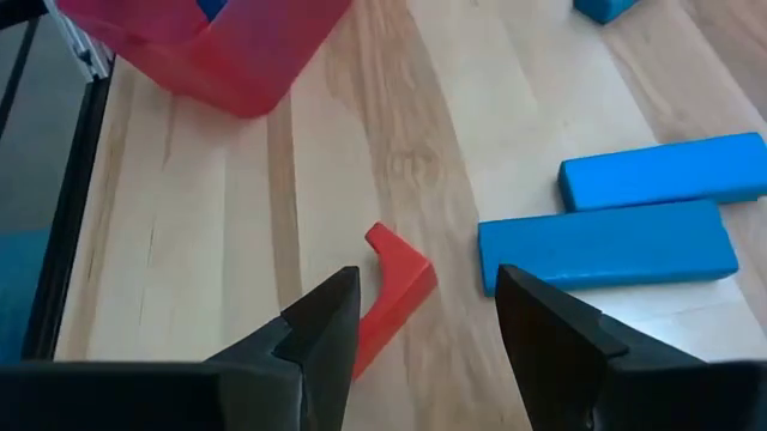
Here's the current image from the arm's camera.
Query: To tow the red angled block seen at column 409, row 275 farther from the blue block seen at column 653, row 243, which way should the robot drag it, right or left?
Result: Left.
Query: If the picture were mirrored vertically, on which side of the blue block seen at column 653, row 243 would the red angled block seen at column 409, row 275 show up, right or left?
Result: Left.
